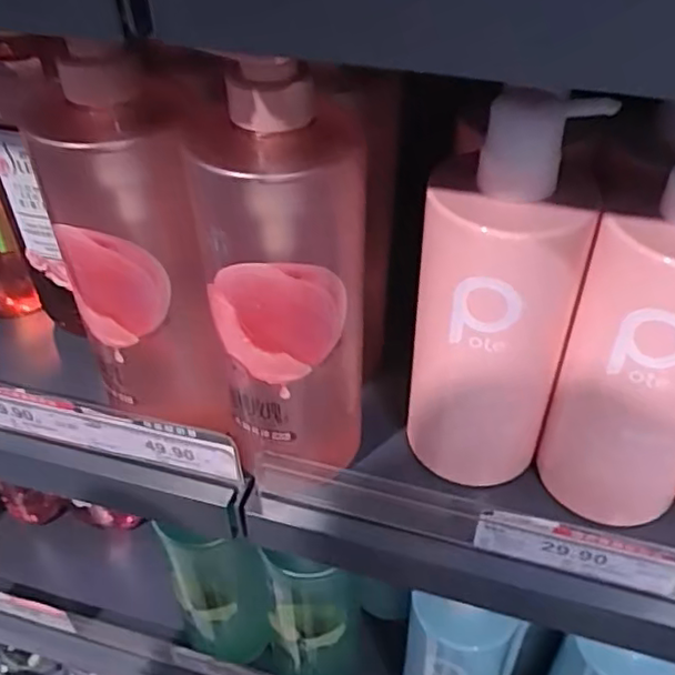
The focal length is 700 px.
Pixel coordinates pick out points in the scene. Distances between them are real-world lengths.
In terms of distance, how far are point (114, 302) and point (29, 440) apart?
15.4 cm

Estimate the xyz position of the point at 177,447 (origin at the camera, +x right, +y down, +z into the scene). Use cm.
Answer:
(-9.3, 6.4, 40.8)

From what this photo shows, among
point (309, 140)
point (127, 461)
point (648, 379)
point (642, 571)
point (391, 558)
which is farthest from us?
point (127, 461)

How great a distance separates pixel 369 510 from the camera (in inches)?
15.69

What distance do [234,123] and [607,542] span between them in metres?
0.263

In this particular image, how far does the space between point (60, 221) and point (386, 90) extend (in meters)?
0.165

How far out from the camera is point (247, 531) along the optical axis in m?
0.422

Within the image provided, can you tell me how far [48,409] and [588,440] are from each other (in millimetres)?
310

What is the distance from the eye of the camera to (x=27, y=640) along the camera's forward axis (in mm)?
707

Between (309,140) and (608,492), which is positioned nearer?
(309,140)

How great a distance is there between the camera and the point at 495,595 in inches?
15.09

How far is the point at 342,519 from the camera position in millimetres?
399

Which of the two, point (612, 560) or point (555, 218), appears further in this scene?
point (612, 560)

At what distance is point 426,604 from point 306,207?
334 mm

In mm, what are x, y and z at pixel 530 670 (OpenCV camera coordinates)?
(174, 301, 635)

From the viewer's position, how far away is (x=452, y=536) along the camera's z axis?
0.386 meters

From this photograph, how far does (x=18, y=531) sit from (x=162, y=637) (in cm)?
25.3

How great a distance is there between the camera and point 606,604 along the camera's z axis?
36.4 centimetres

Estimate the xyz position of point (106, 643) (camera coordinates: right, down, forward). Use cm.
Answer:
(-22.4, 29.6, 67.9)

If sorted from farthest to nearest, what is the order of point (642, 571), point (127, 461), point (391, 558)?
point (127, 461), point (391, 558), point (642, 571)

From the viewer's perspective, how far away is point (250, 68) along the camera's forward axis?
271 mm

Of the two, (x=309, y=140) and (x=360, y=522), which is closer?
(x=309, y=140)

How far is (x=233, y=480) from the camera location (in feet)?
1.361
